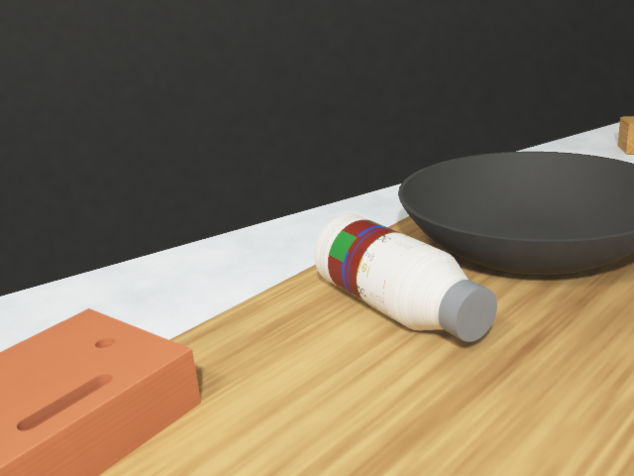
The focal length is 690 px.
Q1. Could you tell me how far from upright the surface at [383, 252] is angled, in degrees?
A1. 58°

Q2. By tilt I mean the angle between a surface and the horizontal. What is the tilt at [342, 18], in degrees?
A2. 90°

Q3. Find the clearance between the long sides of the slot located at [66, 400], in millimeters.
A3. 9 millimeters

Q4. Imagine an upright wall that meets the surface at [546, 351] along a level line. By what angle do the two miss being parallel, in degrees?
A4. 90°

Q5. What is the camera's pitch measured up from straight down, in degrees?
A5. 68°

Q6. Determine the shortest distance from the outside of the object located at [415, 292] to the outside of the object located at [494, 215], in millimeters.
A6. 17 millimeters

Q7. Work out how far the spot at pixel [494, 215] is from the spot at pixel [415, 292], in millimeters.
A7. 190 millimeters

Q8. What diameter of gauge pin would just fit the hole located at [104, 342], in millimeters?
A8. 9 millimeters

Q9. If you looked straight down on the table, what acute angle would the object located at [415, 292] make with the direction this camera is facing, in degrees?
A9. 32°

